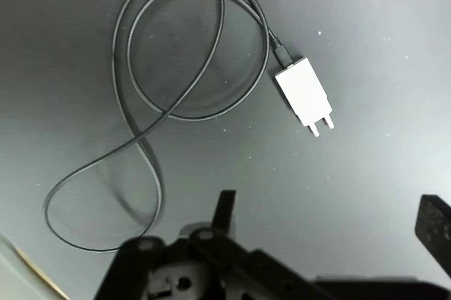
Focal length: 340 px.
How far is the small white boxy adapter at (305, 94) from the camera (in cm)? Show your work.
Physical size: about 6.8 cm
Edge pixels: (290, 65), (319, 120)
Size in the image = sqrt((319 - 290)^2 + (120 - 65)^2) = 62 px
Depth = focal length * physical size / size in the image = 340 * 6.8 / 62 = 37.3 cm
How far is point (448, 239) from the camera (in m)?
0.134
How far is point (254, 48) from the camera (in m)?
0.366
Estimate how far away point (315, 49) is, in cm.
36.7
